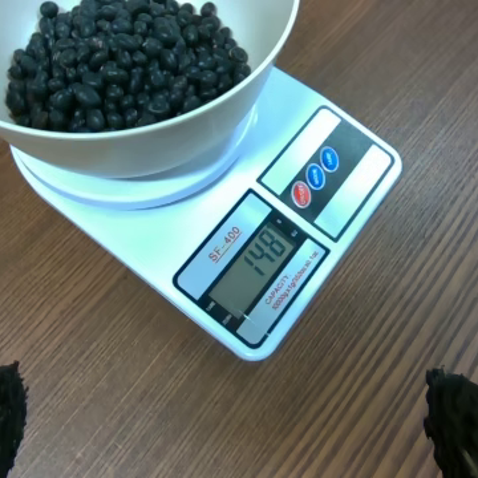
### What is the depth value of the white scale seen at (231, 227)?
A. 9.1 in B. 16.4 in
A

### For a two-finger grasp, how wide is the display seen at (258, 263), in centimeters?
2.0 cm.

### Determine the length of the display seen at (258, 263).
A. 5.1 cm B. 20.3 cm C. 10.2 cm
A

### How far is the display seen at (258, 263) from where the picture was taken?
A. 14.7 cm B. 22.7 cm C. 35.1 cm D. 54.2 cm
B

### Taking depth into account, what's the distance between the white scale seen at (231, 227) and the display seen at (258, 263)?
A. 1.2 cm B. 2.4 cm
B

